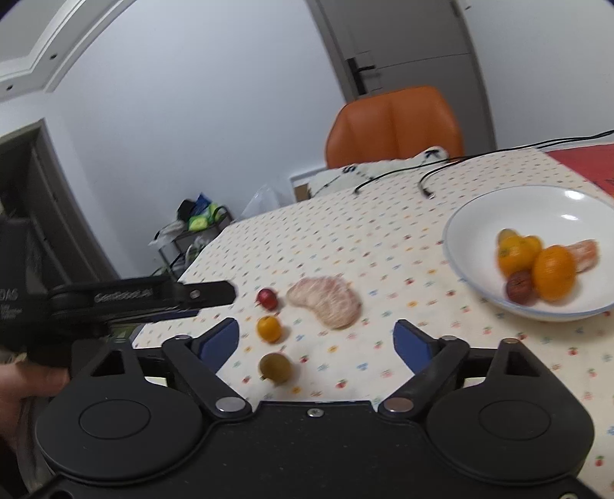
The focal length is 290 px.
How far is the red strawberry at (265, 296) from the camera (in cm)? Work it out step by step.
True span ≈ 2.7 cm
Edges: (258, 292), (279, 305)
Span in pixels = √((279 − 258)² + (305 − 292)²) = 25 px
Distance = focal length × true span ÷ span in pixels = 290 × 2.7 ÷ 25 = 31.3 cm
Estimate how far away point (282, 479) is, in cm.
3.6
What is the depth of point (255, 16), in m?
1.254
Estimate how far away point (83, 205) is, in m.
2.003
